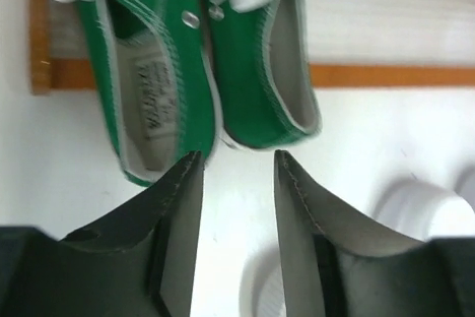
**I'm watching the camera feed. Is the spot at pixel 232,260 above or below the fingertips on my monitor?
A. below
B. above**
A.

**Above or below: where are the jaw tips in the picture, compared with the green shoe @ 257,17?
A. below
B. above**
A.

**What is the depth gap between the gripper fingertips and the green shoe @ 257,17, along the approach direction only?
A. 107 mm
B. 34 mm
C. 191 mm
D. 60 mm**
A.

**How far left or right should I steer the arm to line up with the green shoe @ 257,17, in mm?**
Right by 11 mm

